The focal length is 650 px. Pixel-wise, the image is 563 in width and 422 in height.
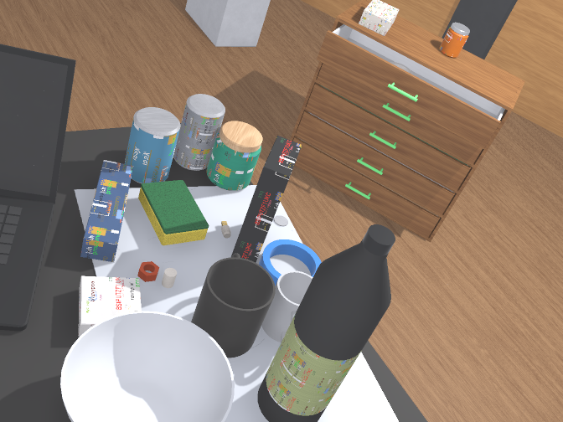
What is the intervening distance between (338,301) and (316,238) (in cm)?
169.0

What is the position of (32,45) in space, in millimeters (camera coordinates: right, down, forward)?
(-1026, -682, 2731)

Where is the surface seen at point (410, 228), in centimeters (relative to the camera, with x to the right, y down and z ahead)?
(51.1, 6.8, 254.5)

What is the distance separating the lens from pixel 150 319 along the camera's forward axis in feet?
2.654

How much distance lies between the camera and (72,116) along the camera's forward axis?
8.074ft

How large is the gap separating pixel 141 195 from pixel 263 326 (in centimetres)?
29.5

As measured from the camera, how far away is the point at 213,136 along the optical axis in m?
1.110

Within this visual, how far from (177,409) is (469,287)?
1.825m

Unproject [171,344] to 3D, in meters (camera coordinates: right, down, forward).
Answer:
(-0.138, 0.168, 0.822)

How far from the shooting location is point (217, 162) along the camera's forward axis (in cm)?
110.6

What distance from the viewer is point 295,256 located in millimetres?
1059

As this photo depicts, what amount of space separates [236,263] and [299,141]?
174.0cm

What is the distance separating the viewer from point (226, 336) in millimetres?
843

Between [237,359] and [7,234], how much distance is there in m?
0.358

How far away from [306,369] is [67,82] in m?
0.522

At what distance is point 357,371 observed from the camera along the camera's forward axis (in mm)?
922

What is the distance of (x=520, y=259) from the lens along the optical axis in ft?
8.688

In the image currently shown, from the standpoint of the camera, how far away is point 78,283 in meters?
0.896
